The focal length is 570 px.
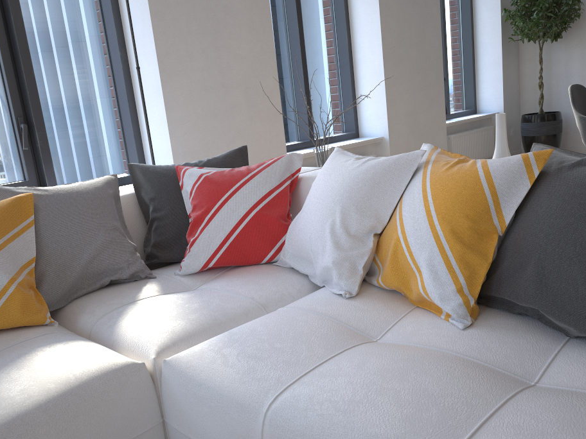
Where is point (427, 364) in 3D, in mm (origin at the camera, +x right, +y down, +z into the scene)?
(296, 320, 1247)

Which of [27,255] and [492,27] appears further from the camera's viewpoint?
[492,27]

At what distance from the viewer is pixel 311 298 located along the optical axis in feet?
5.75

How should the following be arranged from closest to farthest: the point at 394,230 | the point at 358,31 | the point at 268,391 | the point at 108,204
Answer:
the point at 268,391 < the point at 394,230 < the point at 108,204 < the point at 358,31

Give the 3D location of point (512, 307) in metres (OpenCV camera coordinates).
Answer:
(0.56, 0.22, 1.45)

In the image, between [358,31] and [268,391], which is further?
[358,31]

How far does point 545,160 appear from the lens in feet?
4.77

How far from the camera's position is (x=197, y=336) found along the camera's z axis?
5.34 ft

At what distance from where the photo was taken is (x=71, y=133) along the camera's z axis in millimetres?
3627

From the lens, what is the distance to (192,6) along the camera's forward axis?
3646mm

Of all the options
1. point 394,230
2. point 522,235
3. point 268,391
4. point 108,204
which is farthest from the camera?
point 108,204

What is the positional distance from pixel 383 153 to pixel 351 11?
131cm

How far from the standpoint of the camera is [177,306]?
70.5 inches

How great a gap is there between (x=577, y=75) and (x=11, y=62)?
5880 mm

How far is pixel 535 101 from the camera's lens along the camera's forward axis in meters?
6.91

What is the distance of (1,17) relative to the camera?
10.7 feet

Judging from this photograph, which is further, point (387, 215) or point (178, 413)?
point (387, 215)

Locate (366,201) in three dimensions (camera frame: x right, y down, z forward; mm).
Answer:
(228, -57, 1766)

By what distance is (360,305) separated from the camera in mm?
1636

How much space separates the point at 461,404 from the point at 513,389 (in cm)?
13

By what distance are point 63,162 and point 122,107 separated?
21.1 inches

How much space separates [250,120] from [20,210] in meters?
2.29

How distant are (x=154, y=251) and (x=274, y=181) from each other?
1.86 ft
